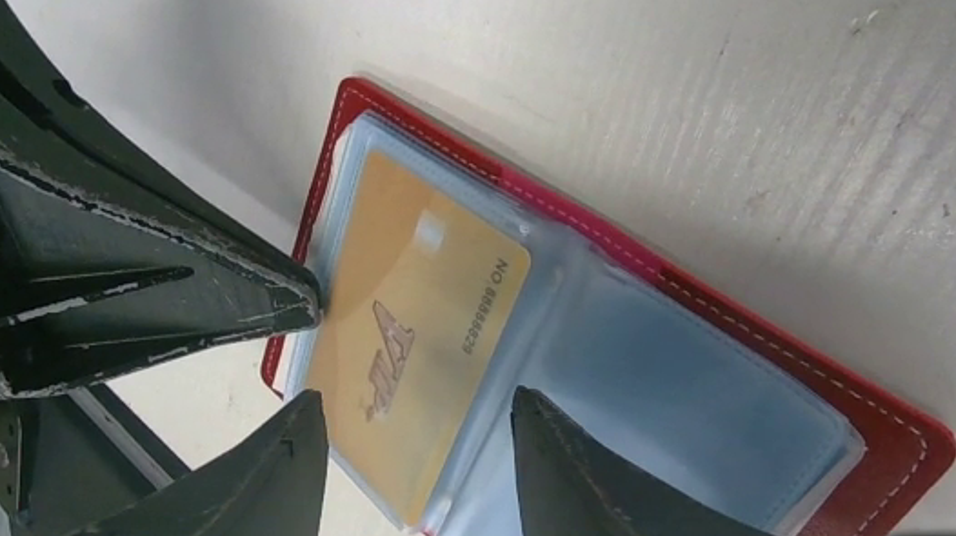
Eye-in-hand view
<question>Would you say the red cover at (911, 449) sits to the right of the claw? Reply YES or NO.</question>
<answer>YES</answer>
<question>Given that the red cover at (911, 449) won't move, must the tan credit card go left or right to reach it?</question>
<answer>right</answer>
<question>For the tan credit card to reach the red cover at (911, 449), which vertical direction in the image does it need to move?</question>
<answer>down</answer>
